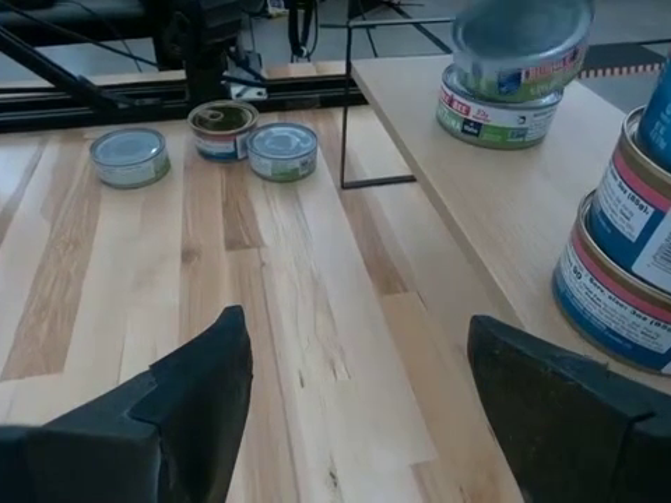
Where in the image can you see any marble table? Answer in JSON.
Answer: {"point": null}
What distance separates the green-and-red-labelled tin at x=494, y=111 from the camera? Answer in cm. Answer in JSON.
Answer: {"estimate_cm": 31.0}
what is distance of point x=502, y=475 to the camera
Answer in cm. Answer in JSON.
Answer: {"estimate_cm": 30.2}
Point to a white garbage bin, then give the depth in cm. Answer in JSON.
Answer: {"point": null, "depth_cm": null}
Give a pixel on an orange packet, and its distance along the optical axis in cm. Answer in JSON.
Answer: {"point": null, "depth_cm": null}
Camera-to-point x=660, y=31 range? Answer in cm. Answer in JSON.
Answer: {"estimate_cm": 379.1}
